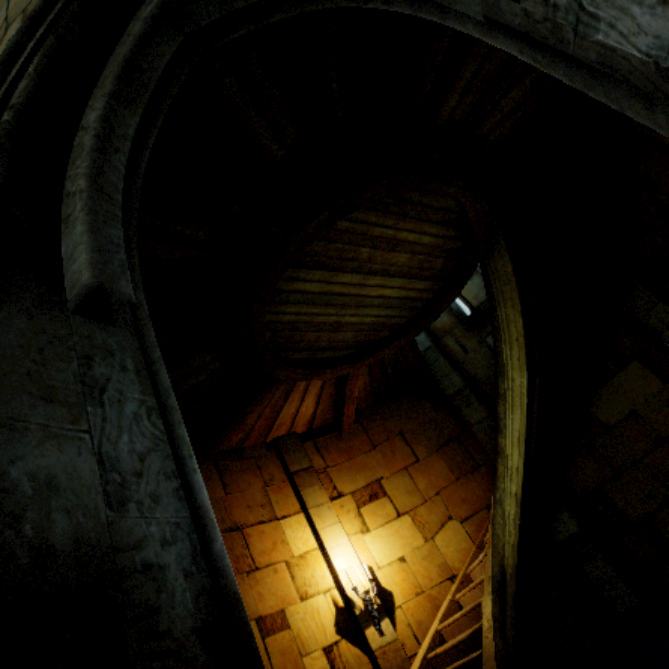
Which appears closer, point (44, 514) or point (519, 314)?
point (44, 514)

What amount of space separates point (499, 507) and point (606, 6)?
21.1 feet

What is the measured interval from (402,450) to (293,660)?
4.10 m

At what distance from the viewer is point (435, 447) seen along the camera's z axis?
32.1 feet

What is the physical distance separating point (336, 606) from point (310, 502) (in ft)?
5.31

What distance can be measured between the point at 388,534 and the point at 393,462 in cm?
134

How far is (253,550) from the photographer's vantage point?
7811 mm

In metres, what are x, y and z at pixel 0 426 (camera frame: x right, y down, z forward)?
(-0.67, 0.18, 0.91)

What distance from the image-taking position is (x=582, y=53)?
1205mm

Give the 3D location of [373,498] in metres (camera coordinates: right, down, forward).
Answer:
(0.69, 3.03, 9.31)

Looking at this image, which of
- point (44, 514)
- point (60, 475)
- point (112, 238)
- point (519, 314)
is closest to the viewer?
point (44, 514)

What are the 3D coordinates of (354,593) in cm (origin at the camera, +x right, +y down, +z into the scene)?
(27, 409, 802)

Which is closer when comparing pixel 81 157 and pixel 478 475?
pixel 81 157

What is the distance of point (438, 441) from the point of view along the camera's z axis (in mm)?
9836

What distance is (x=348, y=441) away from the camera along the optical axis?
997 cm

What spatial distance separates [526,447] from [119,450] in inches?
272

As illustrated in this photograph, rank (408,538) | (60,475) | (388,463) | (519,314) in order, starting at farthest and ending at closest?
(388,463) > (408,538) > (519,314) > (60,475)

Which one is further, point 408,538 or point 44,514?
point 408,538

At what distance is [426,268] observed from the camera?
7083mm

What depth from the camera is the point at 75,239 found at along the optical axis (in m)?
1.40

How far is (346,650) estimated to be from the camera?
754cm

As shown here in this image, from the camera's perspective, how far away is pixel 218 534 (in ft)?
3.84

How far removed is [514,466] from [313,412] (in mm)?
3840
